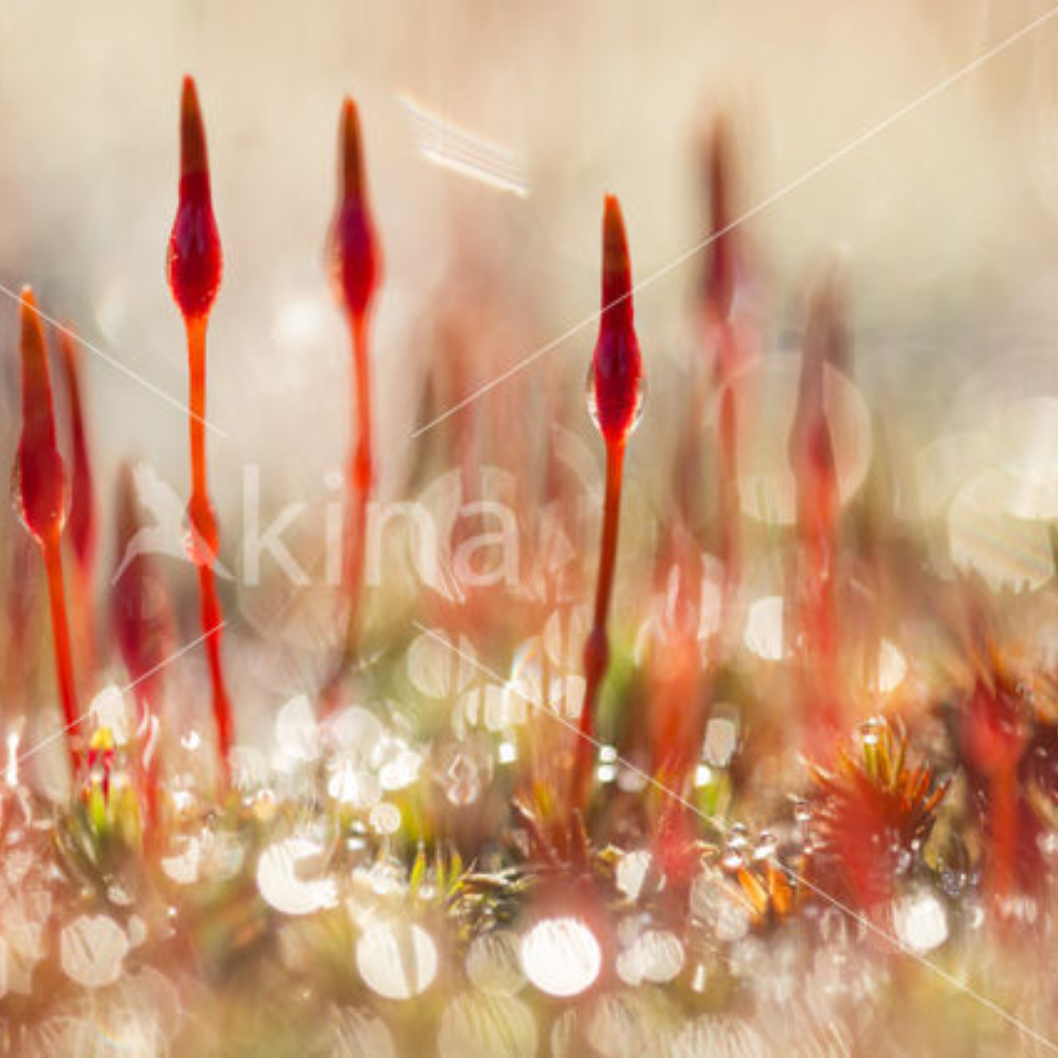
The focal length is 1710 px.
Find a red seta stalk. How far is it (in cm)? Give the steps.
Position in the image: (197, 316)
Endpoints: (187, 78), (227, 783)
Span in pixels = √((227 - 187)² + (783 - 78)²) = 706 px
Physical span ≈ 1.2 cm
Distance from the camera = focal length × physical span / span in pixels = 1710 × 1.2 / 706 = 2.9 cm
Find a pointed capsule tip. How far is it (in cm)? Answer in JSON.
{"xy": [614, 257], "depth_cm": 2.9}
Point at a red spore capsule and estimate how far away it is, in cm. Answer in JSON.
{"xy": [194, 219], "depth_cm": 3.0}
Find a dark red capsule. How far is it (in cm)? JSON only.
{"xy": [38, 438], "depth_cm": 2.9}
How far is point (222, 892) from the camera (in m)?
0.029
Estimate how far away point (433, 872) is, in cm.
3.0
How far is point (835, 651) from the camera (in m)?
0.033
